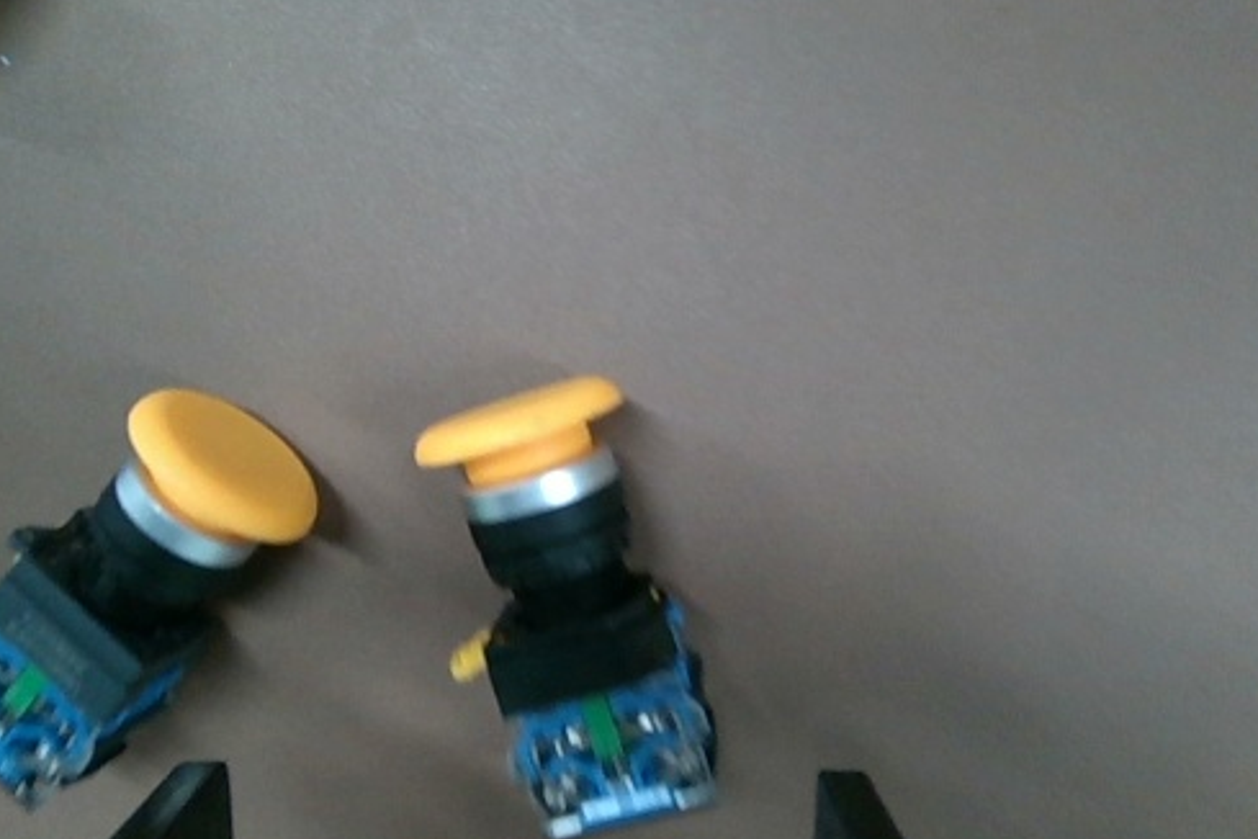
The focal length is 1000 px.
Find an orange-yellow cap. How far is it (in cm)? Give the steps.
Position in the image: (526, 436)
Endpoints: (510, 399), (535, 475)
Apparent size = √((535 − 510)² + (475 − 399)²) = 80 px
Physical size ≈ 1.4 cm
Depth = focal length × physical size / apparent size = 1000 × 1.4 / 80 = 17.5 cm
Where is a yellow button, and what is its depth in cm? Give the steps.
Position in the image: (222, 474)
Endpoints: (131, 410), (308, 529)
Apparent size = √((308 − 131)² + (529 − 410)²) = 213 px
Physical size ≈ 3.8 cm
Depth = focal length × physical size / apparent size = 1000 × 3.8 / 213 = 17.8 cm
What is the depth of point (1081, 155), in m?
0.185
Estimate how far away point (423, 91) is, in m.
0.195
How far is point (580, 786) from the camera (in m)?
0.178
